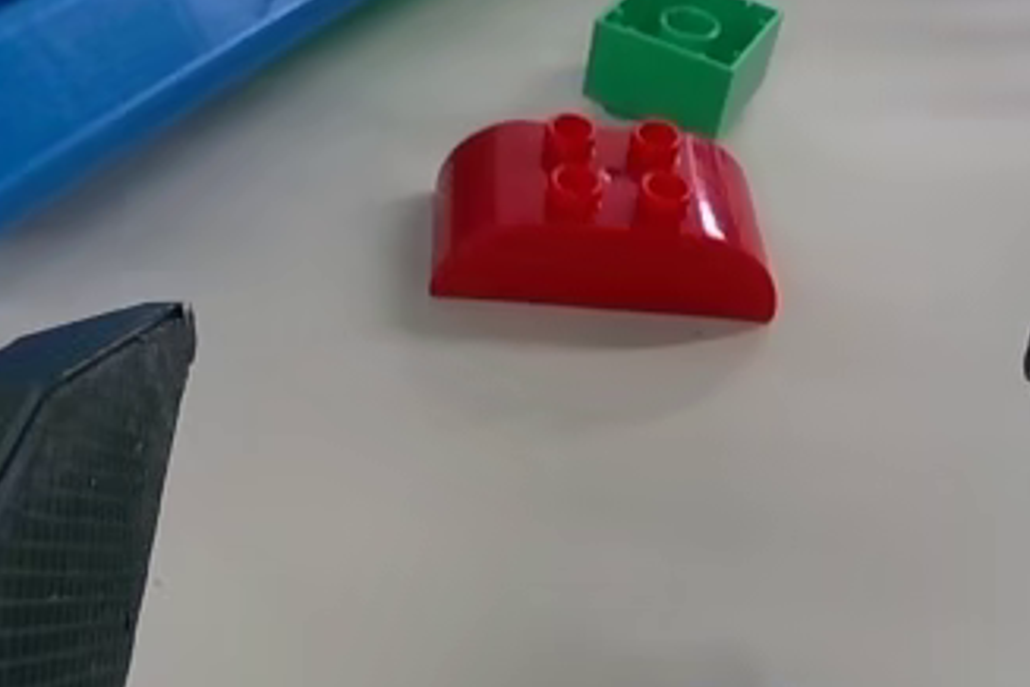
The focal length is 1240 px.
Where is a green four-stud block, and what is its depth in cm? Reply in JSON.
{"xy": [685, 51], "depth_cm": 25.9}
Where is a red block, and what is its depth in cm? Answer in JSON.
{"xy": [571, 209], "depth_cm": 21.4}
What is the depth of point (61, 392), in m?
0.077
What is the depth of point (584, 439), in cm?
20.1
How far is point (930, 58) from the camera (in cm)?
29.8
